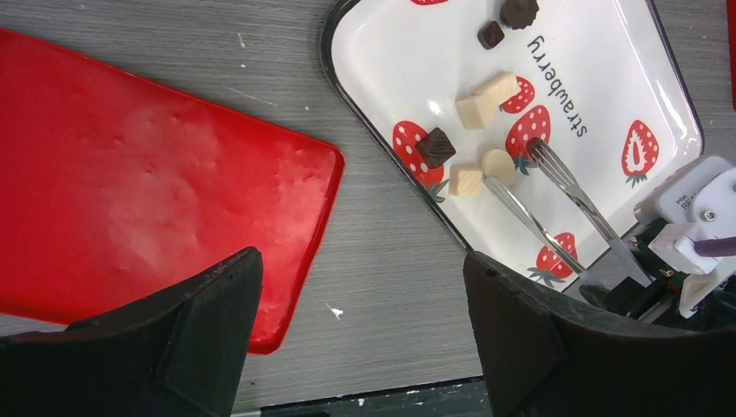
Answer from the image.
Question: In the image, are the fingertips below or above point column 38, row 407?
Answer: In the image, the fingertips are above point column 38, row 407.

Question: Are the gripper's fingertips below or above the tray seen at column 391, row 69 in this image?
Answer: The gripper's fingertips appear below the tray seen at column 391, row 69 in the image.

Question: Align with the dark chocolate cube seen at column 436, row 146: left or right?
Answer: Right, judging by the image.

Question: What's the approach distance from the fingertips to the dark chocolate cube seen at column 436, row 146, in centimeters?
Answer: 16.3 centimeters more.

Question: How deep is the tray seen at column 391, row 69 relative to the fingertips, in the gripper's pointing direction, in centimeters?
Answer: 20.0 centimeters from the fingertips.

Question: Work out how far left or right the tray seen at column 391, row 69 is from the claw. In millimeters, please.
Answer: That's 21 millimeters right.

